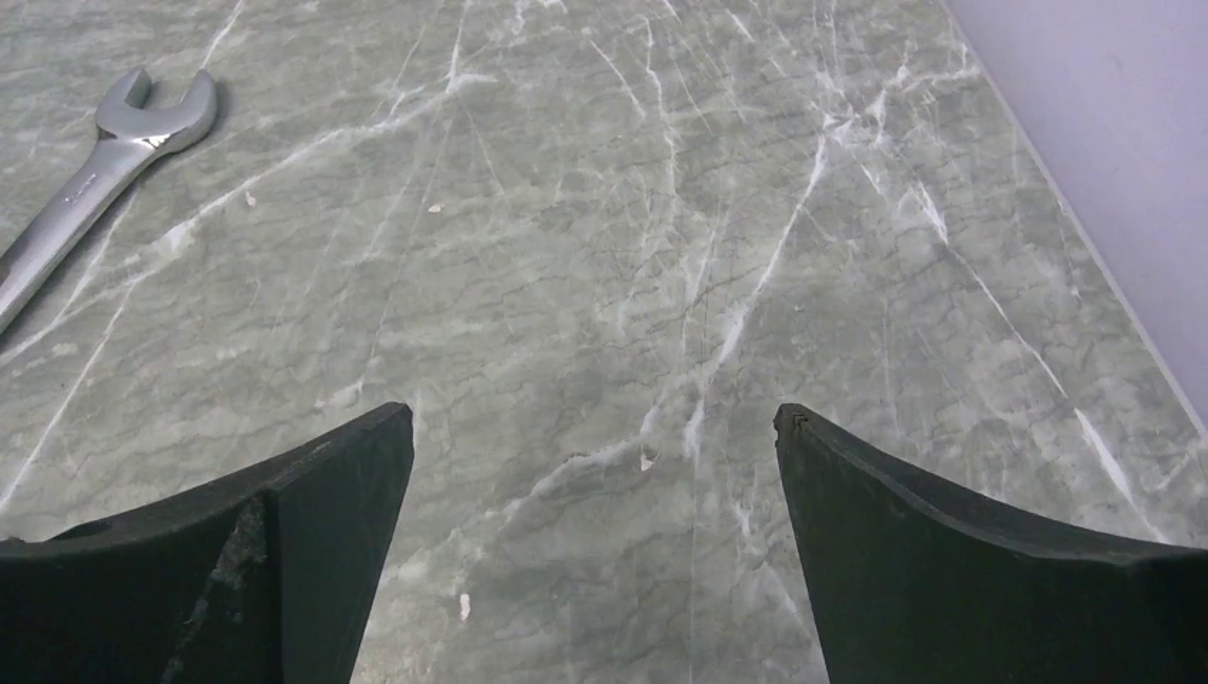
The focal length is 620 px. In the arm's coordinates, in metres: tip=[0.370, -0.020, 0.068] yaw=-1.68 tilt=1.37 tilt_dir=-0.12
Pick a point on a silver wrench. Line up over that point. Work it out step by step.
Silver wrench: pixel (140, 134)
Where the gripper would land: (596, 486)
Gap right in the picture ≈ -0.194 m
Gap up in the picture ≈ 0.144 m
Picture right, in the arm's axes = (cos(yaw), sin(yaw)) = (cos(-1.68), sin(-1.68)) = (-0.109, -0.994)
Picture up, in the arm's axes = (-sin(yaw), cos(yaw)) = (0.994, -0.109)
Move = gap right × picture right + gap up × picture up = -0.194 × (-0.109, -0.994) + 0.144 × (0.994, -0.109) = (0.164, 0.177) m
New position = tip + move = (0.370, -0.020) + (0.164, 0.177) = (0.534, 0.157) m
Distance to move = √(0.164² + 0.177²) = 0.241 m
Lined up before the move (within 0.02 m)? 0.241 ≥ 0.02, so no
